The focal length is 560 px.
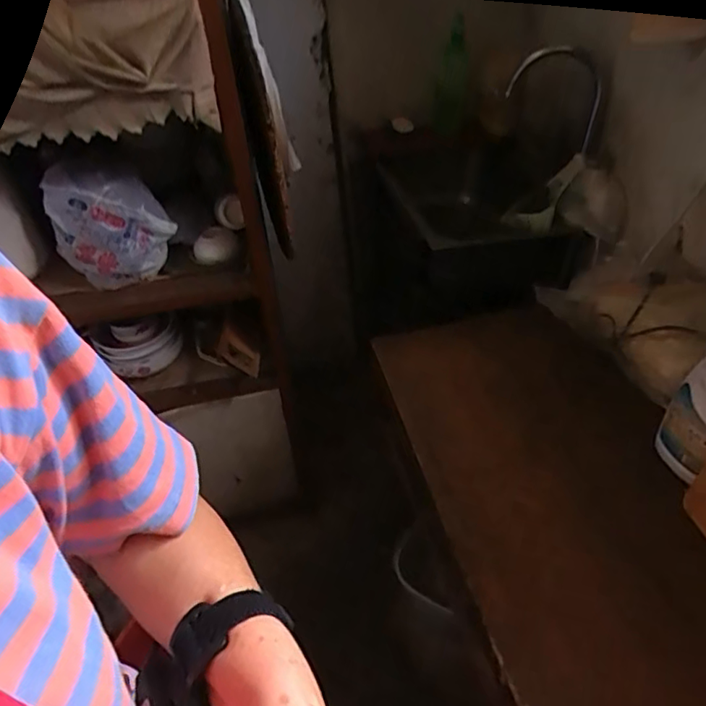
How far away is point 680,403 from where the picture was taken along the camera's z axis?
0.741m

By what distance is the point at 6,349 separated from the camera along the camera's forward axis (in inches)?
10.20

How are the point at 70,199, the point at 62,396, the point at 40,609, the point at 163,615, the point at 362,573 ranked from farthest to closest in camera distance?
the point at 362,573
the point at 70,199
the point at 163,615
the point at 62,396
the point at 40,609

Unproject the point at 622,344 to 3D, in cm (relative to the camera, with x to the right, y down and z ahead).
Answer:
(42.6, -1.3, 89.3)

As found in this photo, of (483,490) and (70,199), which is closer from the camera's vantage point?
(483,490)

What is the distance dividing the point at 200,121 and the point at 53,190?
291mm

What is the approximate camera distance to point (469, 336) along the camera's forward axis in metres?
1.076

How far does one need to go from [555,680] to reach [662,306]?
0.597 metres

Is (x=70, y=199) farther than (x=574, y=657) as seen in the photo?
Yes

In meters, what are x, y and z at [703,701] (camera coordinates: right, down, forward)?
(0.360, 0.357, 0.580)

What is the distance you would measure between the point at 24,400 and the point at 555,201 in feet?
3.696

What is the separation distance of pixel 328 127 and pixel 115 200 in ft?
1.995

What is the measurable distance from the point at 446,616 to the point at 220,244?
0.867m

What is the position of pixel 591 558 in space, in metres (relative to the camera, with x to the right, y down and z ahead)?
(0.298, 0.257, 0.706)

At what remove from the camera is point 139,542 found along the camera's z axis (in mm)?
359

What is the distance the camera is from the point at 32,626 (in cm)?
24.7

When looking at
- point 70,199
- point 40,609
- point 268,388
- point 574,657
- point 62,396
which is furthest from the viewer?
point 268,388

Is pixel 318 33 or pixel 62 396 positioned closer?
pixel 62 396

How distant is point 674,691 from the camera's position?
1.931 feet

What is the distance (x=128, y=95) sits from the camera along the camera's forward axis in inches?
29.10

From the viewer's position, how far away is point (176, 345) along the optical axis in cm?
122.4

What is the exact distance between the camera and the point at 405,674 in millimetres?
1270

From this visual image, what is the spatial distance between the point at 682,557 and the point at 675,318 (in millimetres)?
406
